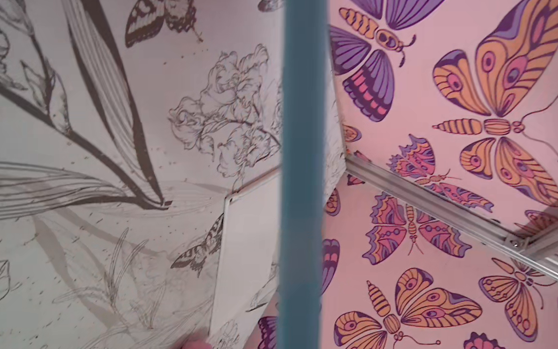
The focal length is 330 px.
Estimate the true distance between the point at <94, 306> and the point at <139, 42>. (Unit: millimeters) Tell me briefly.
I get 210 mm.
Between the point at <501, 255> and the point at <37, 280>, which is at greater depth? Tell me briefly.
The farther one is the point at <501, 255>.
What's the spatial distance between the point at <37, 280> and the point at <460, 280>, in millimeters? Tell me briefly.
I'd say 693 mm.
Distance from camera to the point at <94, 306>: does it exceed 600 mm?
no
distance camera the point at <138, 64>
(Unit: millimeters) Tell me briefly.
The camera is 233 mm from the point at <138, 64>.
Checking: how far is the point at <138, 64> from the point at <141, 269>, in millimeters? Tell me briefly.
Approximately 180 mm.
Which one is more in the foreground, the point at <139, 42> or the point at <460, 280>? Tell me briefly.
It's the point at <139, 42>.
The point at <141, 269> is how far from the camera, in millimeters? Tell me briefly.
The camera is 319 mm from the point at <141, 269>.
